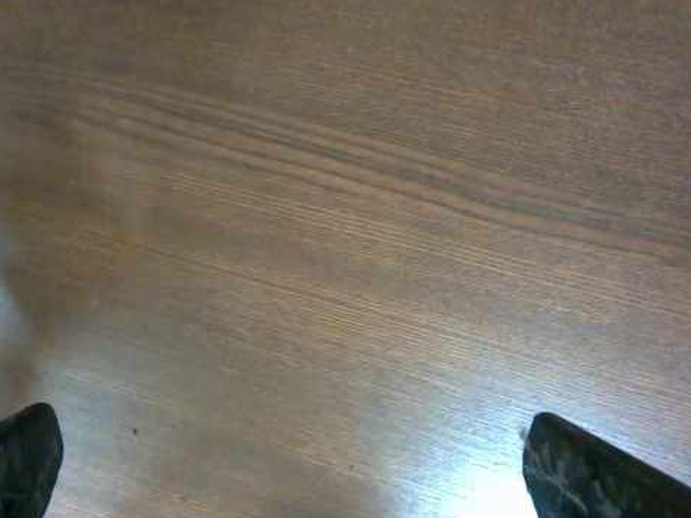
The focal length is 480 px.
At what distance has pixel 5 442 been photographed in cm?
7.1

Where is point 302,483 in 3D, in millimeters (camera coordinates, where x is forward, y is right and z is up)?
(314, -29, -149)

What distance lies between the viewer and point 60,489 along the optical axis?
0.33 meters

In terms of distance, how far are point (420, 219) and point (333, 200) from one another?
0.05m

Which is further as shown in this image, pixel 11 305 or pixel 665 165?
pixel 11 305

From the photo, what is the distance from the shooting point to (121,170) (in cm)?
30.7

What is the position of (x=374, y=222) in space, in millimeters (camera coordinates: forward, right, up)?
(298, 17, 23)

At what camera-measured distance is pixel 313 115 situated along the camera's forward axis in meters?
0.30

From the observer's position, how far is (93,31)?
301 mm

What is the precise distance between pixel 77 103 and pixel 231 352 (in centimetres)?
19.9

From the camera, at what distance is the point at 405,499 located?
1.018ft

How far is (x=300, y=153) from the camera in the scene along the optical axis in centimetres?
29.8

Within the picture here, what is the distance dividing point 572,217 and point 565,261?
26mm

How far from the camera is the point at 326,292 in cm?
30.3

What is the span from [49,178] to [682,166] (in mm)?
395

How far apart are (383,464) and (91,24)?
1.143ft

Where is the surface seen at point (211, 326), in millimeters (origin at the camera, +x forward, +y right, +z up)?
(310, -89, -45)

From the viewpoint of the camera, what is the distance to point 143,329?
31.4 centimetres

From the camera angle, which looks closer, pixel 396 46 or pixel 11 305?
pixel 396 46

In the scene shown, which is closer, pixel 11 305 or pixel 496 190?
pixel 496 190

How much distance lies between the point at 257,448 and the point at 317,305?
0.347 feet
